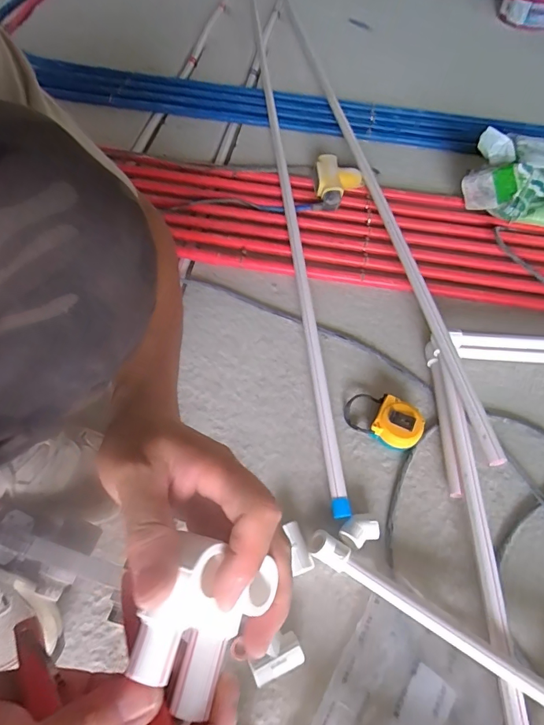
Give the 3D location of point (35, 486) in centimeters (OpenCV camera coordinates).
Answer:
(-26.3, 13.7, 45.9)

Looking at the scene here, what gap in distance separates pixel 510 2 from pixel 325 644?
5.915 feet

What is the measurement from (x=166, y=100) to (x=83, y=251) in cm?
104.4

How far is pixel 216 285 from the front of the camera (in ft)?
2.363

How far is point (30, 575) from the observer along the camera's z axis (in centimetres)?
46.2

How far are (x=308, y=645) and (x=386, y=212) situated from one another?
695 millimetres

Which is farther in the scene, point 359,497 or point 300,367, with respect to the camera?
point 300,367

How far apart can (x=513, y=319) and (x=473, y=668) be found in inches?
20.01

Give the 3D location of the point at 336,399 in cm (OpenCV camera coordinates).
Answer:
(9.5, 5.4, 60.9)

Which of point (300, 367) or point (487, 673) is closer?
point (487, 673)

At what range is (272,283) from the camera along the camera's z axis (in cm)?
72.1

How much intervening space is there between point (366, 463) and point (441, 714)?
0.862ft

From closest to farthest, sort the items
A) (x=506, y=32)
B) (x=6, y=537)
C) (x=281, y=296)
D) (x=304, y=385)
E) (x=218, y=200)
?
(x=6, y=537) < (x=304, y=385) < (x=281, y=296) < (x=218, y=200) < (x=506, y=32)

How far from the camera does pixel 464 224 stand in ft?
2.672

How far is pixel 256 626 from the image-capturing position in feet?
0.734

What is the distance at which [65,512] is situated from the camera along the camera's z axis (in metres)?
0.457

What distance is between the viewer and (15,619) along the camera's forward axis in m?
0.411

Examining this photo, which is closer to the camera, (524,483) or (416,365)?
(524,483)

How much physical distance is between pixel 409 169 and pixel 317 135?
226mm

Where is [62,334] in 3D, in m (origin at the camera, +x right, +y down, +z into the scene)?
(-0.089, -0.012, 0.175)

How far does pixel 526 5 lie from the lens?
127.7cm

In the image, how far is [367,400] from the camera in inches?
23.94

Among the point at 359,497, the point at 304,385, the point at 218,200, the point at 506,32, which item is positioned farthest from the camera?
the point at 506,32
